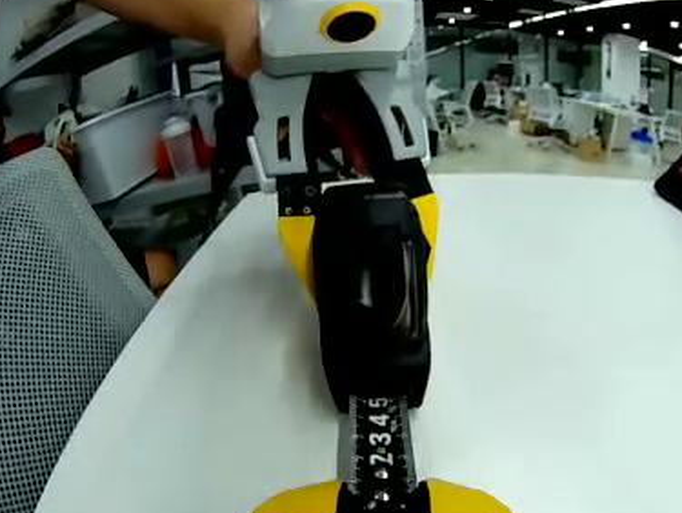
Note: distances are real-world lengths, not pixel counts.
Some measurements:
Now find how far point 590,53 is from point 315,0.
Approximately 6.5 m
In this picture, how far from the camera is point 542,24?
Approximately 4.6 m
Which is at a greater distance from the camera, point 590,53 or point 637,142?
Point 590,53
